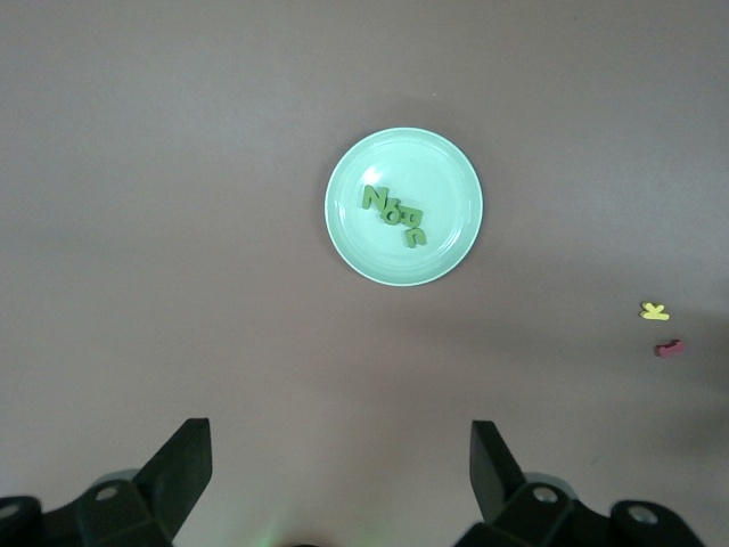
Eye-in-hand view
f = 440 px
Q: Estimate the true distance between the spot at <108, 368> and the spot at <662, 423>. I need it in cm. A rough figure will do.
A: 81
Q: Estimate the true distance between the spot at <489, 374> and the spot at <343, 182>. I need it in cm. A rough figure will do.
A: 34
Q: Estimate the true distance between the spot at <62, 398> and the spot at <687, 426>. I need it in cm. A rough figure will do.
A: 93
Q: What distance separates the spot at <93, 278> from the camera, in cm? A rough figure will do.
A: 62
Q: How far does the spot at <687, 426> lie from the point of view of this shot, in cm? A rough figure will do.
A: 63
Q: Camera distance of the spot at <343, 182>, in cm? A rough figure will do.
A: 57
